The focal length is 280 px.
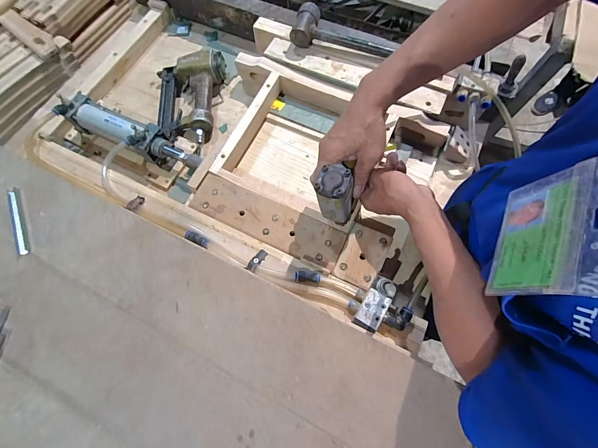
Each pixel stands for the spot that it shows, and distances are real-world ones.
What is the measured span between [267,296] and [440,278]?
0.220m

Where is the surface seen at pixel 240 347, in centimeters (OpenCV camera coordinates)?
(-7.3, 15.4, 35.6)

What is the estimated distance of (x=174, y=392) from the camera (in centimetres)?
34.1

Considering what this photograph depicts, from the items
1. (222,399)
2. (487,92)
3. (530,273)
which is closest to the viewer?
(530,273)

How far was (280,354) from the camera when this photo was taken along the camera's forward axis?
35.1 centimetres

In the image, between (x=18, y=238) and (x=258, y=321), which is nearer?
(x=258, y=321)

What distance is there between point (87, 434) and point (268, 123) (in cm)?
59.1

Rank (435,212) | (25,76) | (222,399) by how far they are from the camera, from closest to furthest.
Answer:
(222,399), (435,212), (25,76)

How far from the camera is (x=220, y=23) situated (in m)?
0.749

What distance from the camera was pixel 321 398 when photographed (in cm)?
33.4

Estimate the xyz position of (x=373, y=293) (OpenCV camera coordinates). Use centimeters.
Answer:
(11.1, 10.5, 42.6)

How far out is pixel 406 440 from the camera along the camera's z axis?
0.318 m

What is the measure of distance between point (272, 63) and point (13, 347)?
65.6 centimetres

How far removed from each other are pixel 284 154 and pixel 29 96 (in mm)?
1085

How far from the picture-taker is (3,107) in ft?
3.322

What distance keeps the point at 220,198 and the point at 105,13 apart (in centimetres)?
172.4

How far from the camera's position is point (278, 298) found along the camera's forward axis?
14.80 inches

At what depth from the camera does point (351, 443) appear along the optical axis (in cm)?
31.8

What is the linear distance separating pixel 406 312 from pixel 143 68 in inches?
33.47

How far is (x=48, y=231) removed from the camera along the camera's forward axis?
1.388 feet

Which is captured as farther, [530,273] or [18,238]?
[18,238]

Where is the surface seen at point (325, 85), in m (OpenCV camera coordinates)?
(0.057, -0.299, 0.613)

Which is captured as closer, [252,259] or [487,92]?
[252,259]
